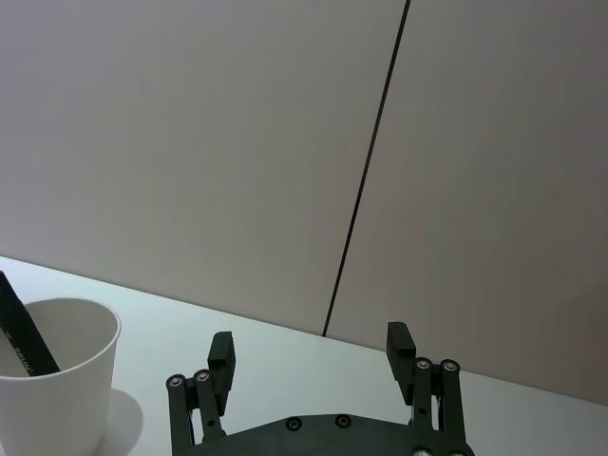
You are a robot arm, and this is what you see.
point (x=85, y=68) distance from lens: 42 cm
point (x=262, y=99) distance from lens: 40 cm
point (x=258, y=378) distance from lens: 41 cm
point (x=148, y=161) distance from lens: 45 cm
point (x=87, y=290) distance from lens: 50 cm
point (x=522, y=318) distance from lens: 44 cm
